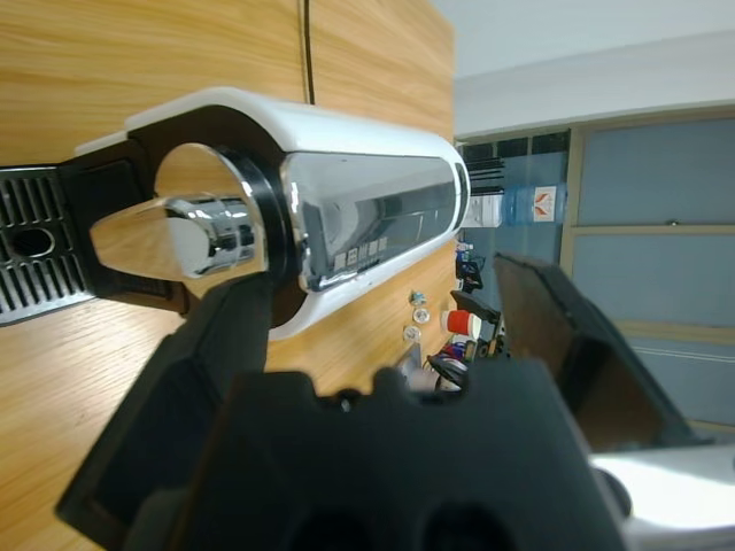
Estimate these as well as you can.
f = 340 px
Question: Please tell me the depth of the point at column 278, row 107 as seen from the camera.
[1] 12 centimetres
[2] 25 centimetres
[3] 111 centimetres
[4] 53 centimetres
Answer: 1

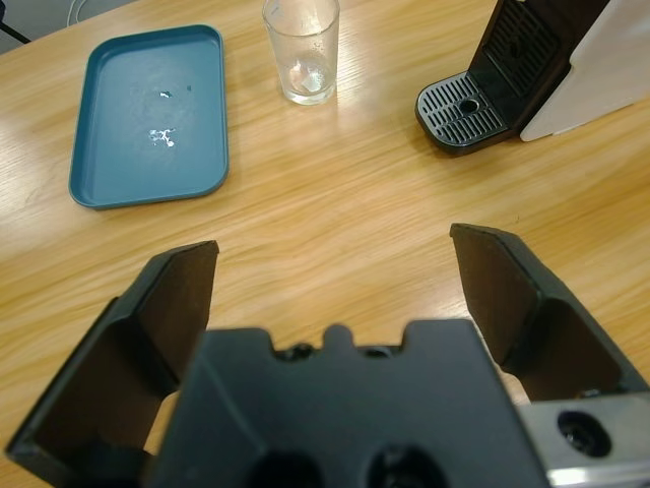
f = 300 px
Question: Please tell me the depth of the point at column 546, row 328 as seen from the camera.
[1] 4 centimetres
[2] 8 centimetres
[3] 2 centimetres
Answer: 2

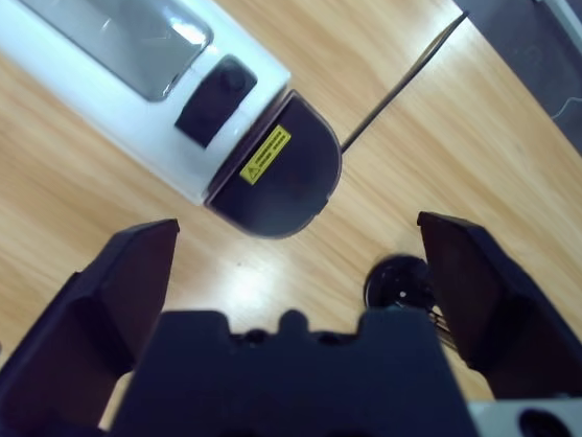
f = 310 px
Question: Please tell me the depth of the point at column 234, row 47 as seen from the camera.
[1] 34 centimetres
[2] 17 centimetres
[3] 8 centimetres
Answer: 2

